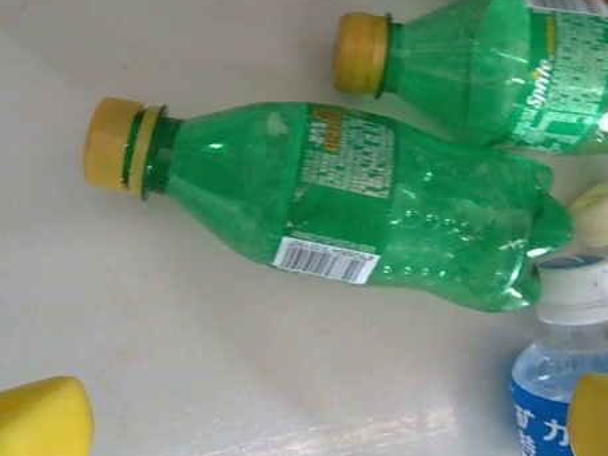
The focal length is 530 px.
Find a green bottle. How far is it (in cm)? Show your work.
Position in the image: (361, 203)
Edges: (87, 140), (567, 243)
Size in the image = sqrt((567 - 87)**2 + (243 - 140)**2) = 491 px
True size ~ 15.9 cm
Distance = focal length * true size / size in the image = 530 * 15.9 / 491 = 17.2 cm
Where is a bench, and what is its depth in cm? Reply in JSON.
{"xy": [94, 22], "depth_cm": 19.9}
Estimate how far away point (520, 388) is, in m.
0.207
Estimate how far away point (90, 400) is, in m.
0.195
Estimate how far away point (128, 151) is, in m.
0.159
